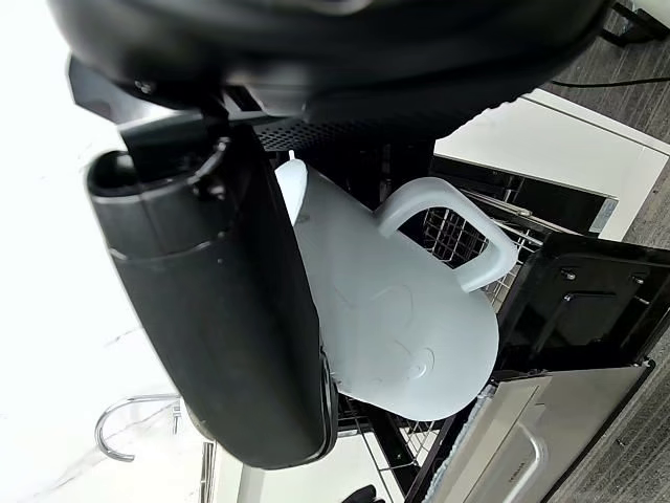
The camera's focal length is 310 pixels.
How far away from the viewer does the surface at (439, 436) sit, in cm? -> 26.2
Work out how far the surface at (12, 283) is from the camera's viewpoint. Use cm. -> 62.8
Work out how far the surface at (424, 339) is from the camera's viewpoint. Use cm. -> 13.1
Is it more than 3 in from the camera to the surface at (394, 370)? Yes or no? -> Yes
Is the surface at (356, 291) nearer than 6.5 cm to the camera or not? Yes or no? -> No
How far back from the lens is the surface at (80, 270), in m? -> 0.663
